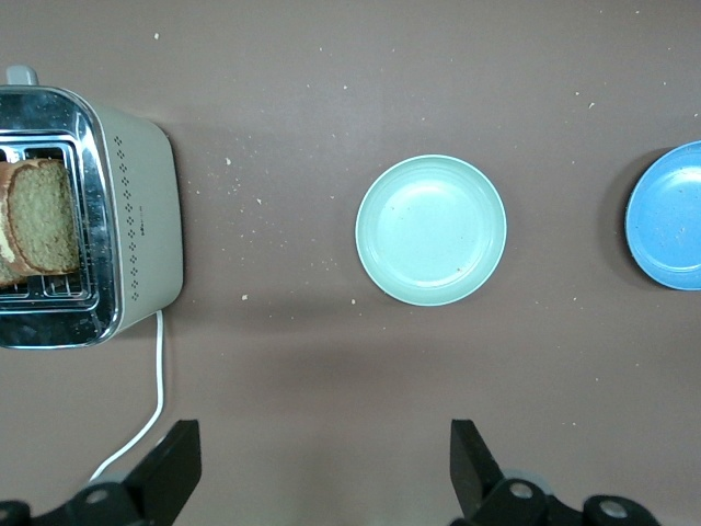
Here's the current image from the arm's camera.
Question: Do you need to move left to be aligned with the brown crust located at (11, 170)? (Y/N)
Answer: Y

Question: In the gripper frame, how far must I translate up or down so I'm aligned with the brown crust located at (11, 170), in inches? No need to be exact. Digits only. Count up as positive.
Answer: +5

Question: what's the in-plane offset to the toaster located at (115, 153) from the tool tip's line
Give it in inches. No need to be exact. Digits only. Use signs: + is right and up.
Answer: -9, +6

Question: Which direction, left or right, aligns the end effector with the bread slice located at (37, 224)?
Answer: left

Question: How far is the toaster in front of your fingers, counting only the direction they point, in inches? No need to be exact. Digits only.
Answer: 10

